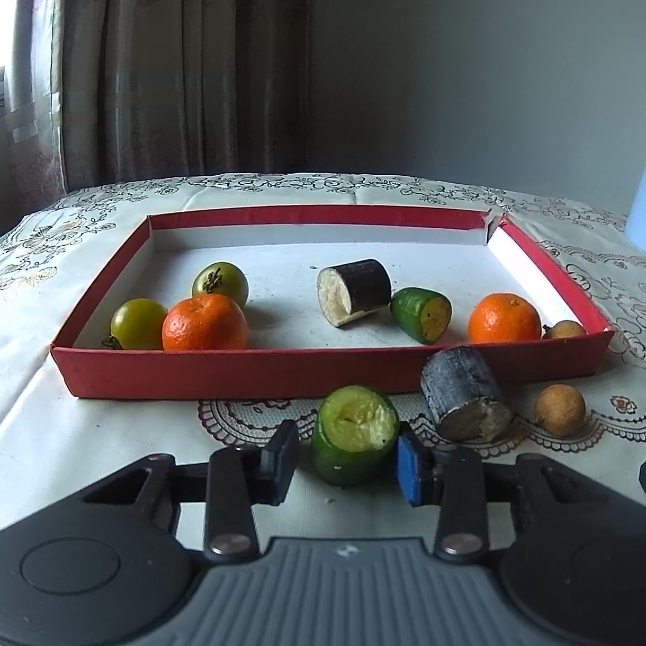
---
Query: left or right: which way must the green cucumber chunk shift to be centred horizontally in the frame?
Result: left
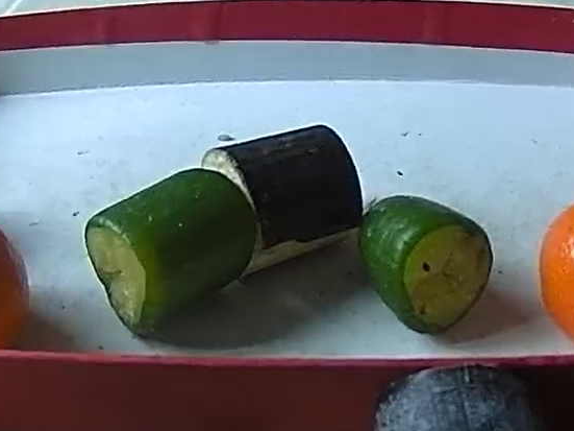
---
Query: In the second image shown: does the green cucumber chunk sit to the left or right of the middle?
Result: left
